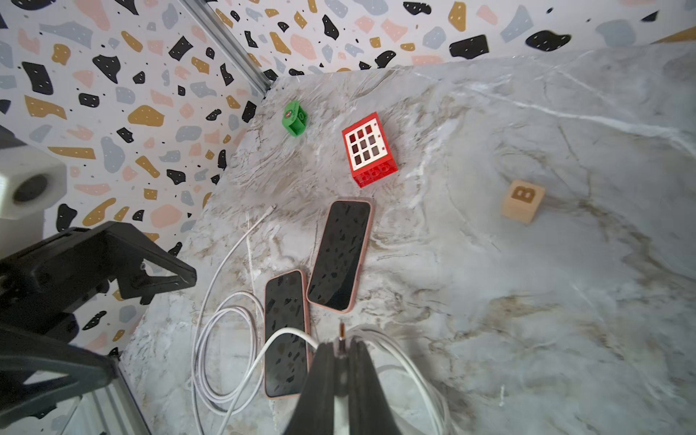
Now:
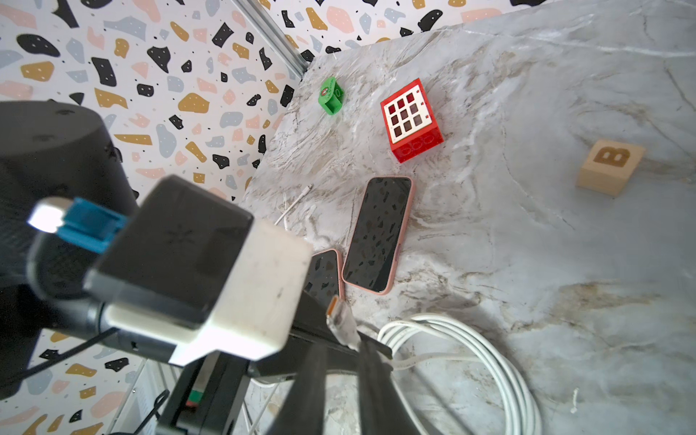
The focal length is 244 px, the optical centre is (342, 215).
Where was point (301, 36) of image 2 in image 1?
[264, 56]
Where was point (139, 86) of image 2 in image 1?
[82, 96]
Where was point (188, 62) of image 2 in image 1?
[141, 73]
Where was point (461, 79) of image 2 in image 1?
[412, 115]
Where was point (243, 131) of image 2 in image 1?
[202, 146]
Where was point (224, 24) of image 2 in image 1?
[183, 38]
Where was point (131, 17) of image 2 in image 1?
[74, 23]
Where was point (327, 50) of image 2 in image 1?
[291, 72]
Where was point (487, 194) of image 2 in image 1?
[434, 220]
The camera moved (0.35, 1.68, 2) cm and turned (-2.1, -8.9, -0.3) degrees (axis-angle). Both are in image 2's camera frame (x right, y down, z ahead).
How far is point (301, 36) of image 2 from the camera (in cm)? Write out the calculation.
Match in image 1: (264, 56)
Lens distortion: small, but non-square pixels can throw off triangulation
Depth by eye: about 59.5 cm
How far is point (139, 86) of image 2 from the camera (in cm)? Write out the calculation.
Match in image 1: (82, 96)
Lens distortion: small, but non-square pixels can throw off triangulation
Depth by eye: about 48.2 cm
